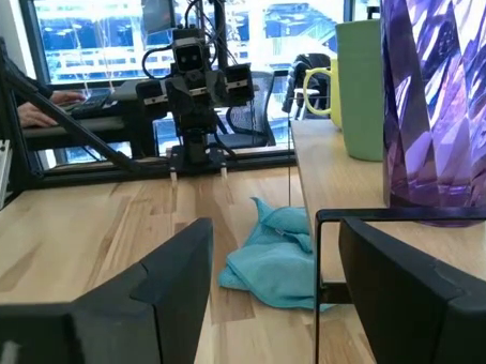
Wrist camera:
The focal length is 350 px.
Along the approach axis only, how far from the fingertips to the green cup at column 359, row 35, in centimeters? Just the number. 21.3
The green cup left of the gripper? No.
Am I supposed to move up or down in my camera frame to point at the green cup? up
